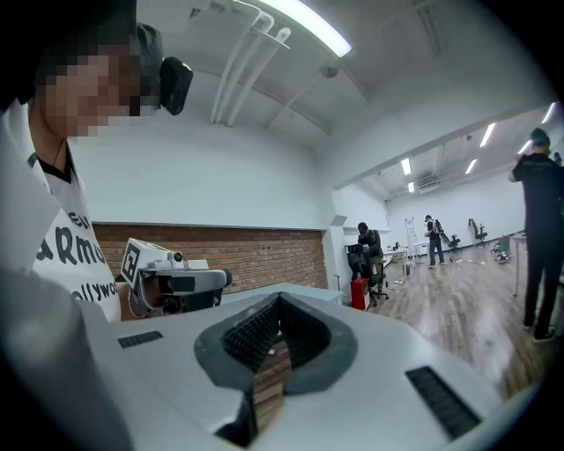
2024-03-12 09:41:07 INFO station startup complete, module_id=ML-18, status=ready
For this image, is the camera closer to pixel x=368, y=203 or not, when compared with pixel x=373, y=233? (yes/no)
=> no
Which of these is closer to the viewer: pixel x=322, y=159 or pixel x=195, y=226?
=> pixel x=195, y=226
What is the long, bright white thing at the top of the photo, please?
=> A ceiling light.
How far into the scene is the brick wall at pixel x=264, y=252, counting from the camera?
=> about 1.54 m
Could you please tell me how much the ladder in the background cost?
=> Sorry, I can't tell from the photo.
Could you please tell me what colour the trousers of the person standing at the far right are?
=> The trousers of the person at the far right are black.
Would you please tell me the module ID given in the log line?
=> ML-18
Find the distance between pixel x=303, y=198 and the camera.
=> about 1.94 m
